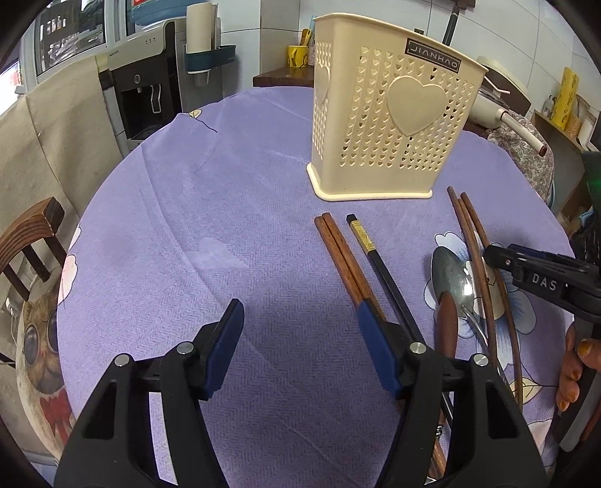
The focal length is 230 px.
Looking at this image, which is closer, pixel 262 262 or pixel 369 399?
pixel 369 399

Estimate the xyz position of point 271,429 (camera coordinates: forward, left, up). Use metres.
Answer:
(0.090, 0.015, -0.097)

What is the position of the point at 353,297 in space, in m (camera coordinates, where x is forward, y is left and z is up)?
(0.140, -0.034, -0.035)

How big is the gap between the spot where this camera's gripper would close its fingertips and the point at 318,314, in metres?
0.01

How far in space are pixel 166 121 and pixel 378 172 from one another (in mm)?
724

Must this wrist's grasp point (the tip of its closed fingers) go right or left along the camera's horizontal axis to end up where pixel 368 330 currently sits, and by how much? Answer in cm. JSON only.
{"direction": "right", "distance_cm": 3.0}

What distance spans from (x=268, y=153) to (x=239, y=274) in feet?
0.52

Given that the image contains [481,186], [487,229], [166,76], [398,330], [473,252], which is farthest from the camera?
[166,76]

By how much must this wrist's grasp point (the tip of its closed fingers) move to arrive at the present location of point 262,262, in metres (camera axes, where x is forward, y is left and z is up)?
(0.027, 0.026, 0.021)

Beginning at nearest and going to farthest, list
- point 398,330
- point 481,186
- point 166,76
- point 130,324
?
point 398,330 < point 130,324 < point 481,186 < point 166,76

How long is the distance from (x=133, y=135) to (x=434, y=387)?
3.359ft

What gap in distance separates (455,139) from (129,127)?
3.196ft

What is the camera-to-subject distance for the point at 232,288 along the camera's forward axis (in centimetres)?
14.3

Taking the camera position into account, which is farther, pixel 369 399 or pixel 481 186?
pixel 481 186

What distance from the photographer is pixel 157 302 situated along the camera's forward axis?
0.428 ft

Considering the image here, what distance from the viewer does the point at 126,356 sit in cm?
6.6

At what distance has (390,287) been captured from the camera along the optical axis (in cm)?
14.4

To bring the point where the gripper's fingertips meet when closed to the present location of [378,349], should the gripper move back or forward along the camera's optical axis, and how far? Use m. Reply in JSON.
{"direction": "back", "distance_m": 0.051}

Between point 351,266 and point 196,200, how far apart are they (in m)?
0.15

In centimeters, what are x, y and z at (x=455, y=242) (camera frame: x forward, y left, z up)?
(18.0, -14.3, 0.0)

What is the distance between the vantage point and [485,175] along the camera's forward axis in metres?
0.27

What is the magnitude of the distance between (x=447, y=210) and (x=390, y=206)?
0.234ft

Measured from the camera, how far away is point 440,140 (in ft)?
0.54

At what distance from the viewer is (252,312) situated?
5.26 inches

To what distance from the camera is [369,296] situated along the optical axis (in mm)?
140

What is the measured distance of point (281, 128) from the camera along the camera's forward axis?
0.29 metres
